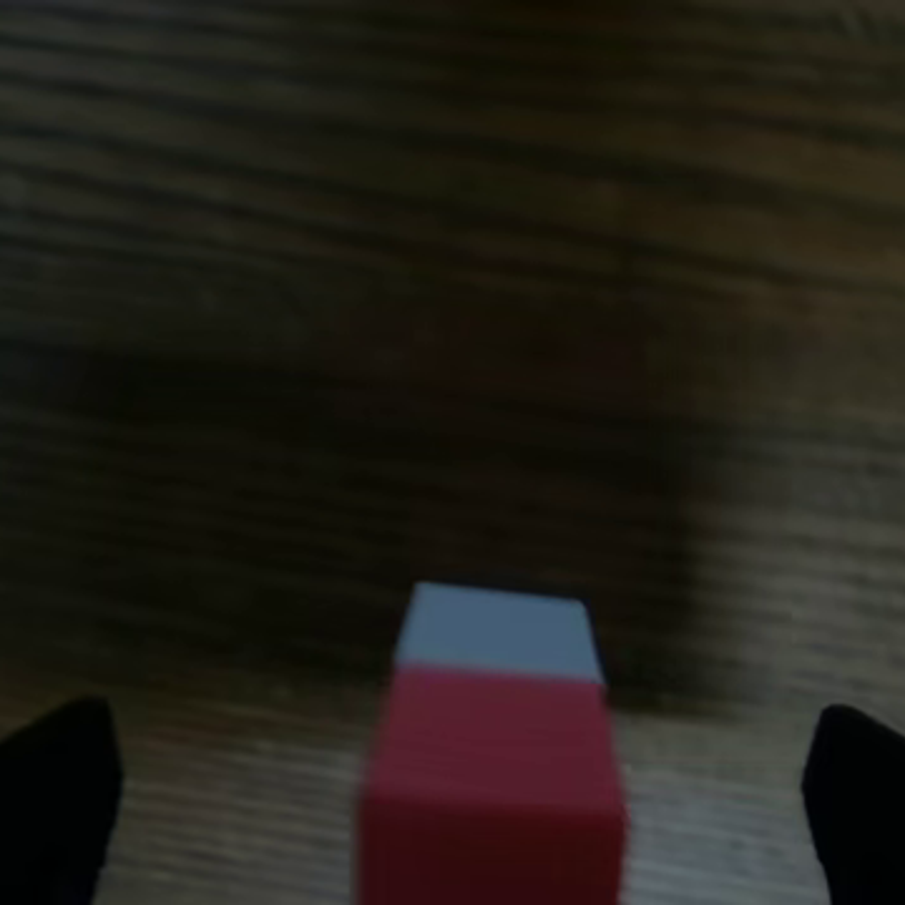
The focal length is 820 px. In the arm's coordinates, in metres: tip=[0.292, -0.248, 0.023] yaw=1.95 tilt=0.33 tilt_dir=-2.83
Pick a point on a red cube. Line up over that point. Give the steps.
Red cube: at (493, 800)
Spot straight below the gripper: (454, 756)
Offset right in the picture ≈ 0.005 m
Offset up in the picture ≈ 0.009 m (measured in the arm's xy plane; from this camera angle, the point appears below the landing spot)
Picture right, in the arm's axes = (cos(yaw), sin(yaw)) = (cos(1.95), sin(1.95)) = (-0.370, 0.929)
Picture up, in the arm's axes = (-sin(yaw), cos(yaw)) = (-0.929, -0.370)
Move = offset right × picture right + offset up × picture up = 0.005 × (-0.370, 0.929) + 0.009 × (-0.929, -0.370) = (-0.010, 0.001) m
Target = tip + move = (0.292, -0.248) + (-0.010, 0.001) = (0.282, -0.247) m
Length of the move = √((-0.010)² + 0.001²) = 0.010 m
Lined up before the move (within 0.02 m)? 0.010 < 0.02, so yes
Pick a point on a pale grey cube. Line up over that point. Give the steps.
Pale grey cube: at (501, 634)
Spot straight below the gripper: (454, 756)
Offset right in the picture ≈ 0.006 m
Offset up in the picture ≈ 0.009 m
Picture right, in the arm's axes = (cos(yaw), sin(yaw)) = (cos(1.95), sin(1.95)) = (-0.370, 0.929)
Picture up, in the arm's axes = (-sin(yaw), cos(yaw)) = (-0.929, -0.370)
Move = offset right × picture right + offset up × picture up = 0.006 × (-0.370, 0.929) + 0.009 × (-0.929, -0.370) = (-0.011, 0.002) m
Target = tip + move = (0.292, -0.248) + (-0.011, 0.002) = (0.281, -0.246) m
Length of the move = √((-0.011)² + 0.002²) = 0.011 m
Lined up before the move (within 0.02 m)? 0.011 < 0.02, so yes
